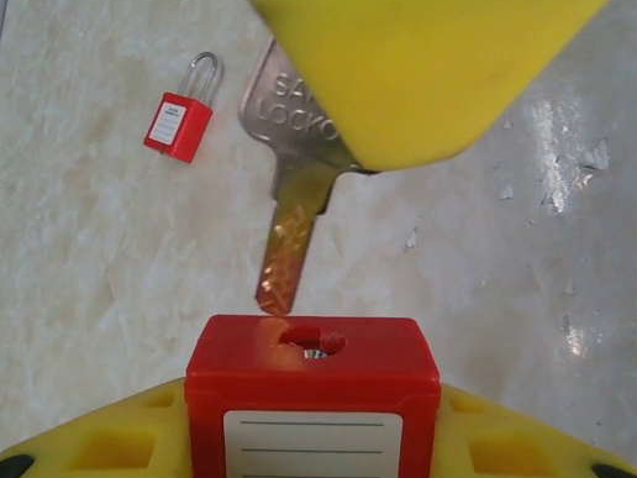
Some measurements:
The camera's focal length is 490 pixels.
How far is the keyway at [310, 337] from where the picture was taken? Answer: 84 mm
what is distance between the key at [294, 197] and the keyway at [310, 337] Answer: 25 mm
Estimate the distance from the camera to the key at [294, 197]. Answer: 76 mm
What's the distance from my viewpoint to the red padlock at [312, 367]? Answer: 72 mm
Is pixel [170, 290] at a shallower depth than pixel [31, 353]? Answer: yep
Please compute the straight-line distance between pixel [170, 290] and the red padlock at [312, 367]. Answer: 298 mm
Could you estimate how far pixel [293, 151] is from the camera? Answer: 73 mm
